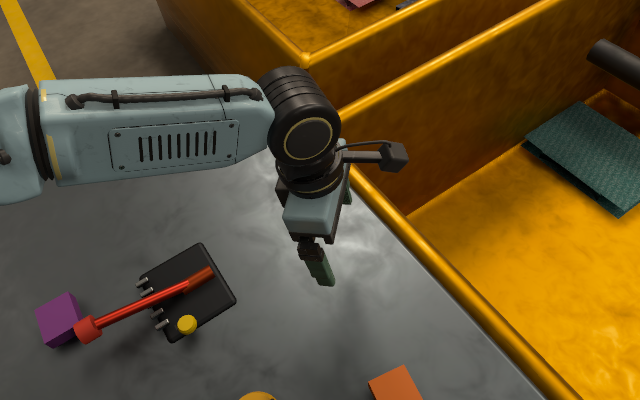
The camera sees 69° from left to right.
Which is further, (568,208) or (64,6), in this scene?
(64,6)

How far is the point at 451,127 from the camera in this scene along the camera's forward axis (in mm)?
1444

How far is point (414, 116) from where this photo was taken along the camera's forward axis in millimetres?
1281

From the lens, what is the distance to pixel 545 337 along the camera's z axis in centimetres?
140.2

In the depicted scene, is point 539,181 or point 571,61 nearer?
point 571,61

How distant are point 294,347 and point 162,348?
18.4 cm

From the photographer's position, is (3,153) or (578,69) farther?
(578,69)

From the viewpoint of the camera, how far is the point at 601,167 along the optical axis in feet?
5.53

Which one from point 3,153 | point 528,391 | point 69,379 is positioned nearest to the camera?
point 3,153

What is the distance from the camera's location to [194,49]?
2.30m

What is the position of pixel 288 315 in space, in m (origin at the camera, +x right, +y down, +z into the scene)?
(-0.044, 0.163, 0.654)

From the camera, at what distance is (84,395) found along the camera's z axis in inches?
24.15

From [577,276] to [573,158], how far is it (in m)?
0.47

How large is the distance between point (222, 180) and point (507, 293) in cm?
108.5

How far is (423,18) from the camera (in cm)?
138.6

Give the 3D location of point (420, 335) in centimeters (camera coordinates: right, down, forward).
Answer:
(13.4, 18.1, 62.1)

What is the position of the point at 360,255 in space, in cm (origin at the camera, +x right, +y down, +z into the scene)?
(6.1, 8.4, 69.9)

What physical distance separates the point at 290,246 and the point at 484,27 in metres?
1.26

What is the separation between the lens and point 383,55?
139.4 cm

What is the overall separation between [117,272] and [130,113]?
1.509 feet

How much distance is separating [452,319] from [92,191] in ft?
2.08

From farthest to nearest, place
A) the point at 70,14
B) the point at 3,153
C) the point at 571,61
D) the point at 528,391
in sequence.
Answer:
the point at 70,14, the point at 571,61, the point at 528,391, the point at 3,153

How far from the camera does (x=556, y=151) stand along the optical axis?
1.75 metres
